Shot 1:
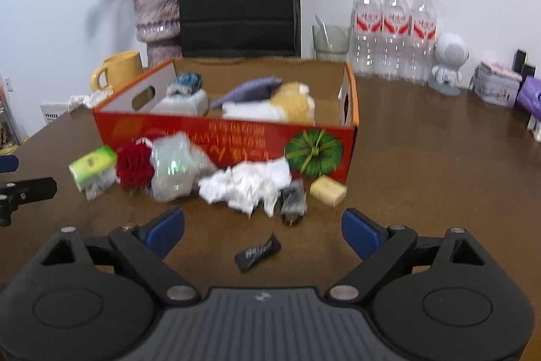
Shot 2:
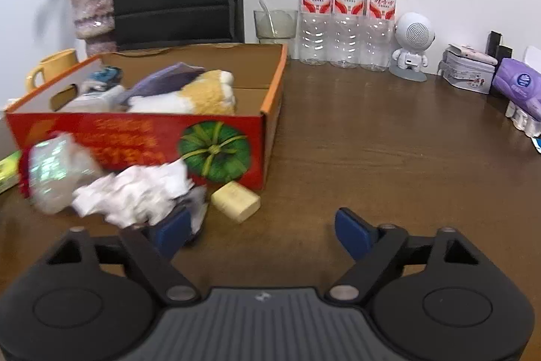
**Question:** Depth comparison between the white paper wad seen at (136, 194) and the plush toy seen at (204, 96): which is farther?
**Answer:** plush toy

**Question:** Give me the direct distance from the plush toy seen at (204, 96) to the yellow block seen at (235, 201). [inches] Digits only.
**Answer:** 4.7

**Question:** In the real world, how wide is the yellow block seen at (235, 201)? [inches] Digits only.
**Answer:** 1.4

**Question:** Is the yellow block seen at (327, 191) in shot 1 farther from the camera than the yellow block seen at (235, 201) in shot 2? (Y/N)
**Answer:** Y

